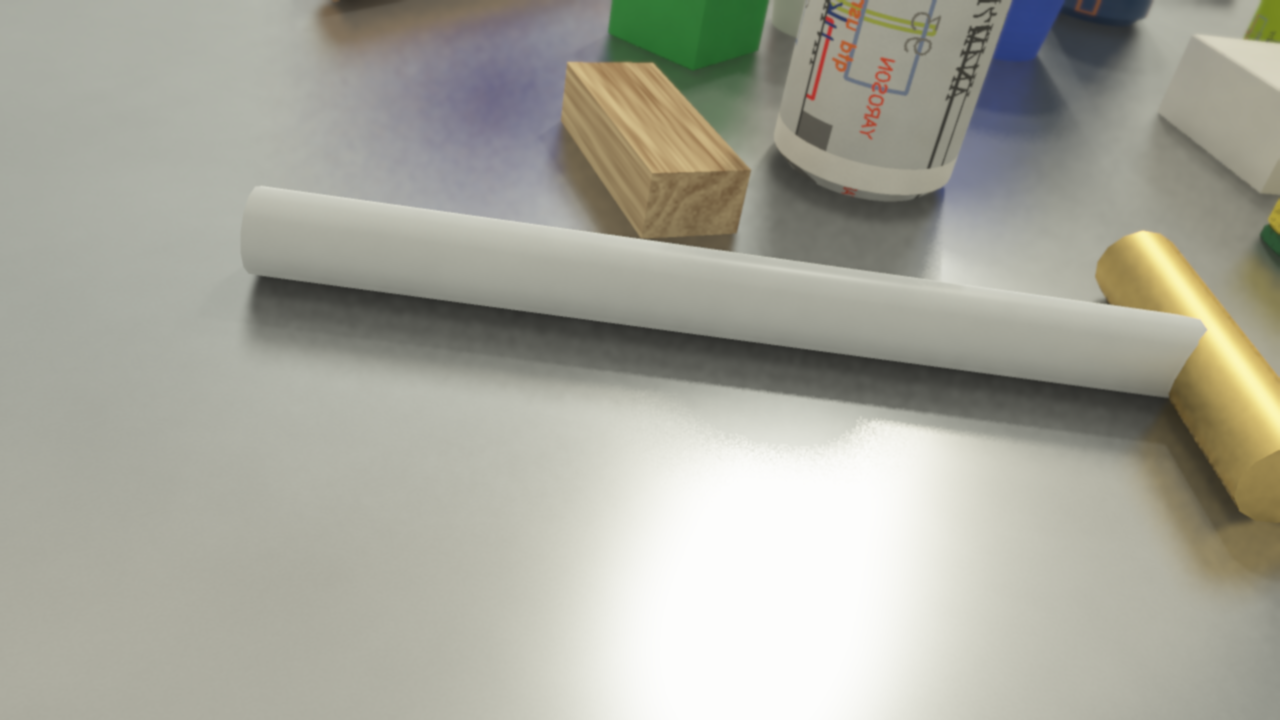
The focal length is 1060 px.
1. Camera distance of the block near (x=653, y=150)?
Roughly 35.3 cm.
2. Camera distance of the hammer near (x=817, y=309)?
Roughly 29.5 cm.
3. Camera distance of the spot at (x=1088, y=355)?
Roughly 30.1 cm.
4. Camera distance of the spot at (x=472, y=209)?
Roughly 35.2 cm.
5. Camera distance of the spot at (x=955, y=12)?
Roughly 35.6 cm.
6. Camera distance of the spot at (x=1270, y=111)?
Roughly 46.2 cm.
